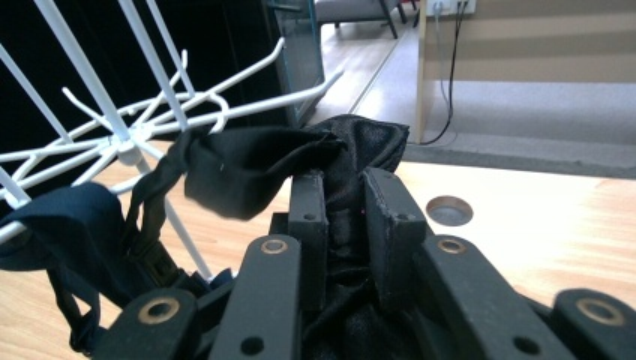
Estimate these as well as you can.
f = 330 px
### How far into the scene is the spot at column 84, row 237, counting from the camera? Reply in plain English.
Looks like 105 mm.

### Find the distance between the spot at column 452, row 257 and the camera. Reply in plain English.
It's 66 mm away.

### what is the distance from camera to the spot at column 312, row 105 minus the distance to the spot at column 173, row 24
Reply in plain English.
Roughly 776 mm.

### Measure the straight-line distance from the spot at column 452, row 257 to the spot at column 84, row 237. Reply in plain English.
About 110 mm apart.

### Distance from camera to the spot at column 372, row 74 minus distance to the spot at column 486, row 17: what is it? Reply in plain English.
1224 mm.

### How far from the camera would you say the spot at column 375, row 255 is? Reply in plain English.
I'd say 83 mm.

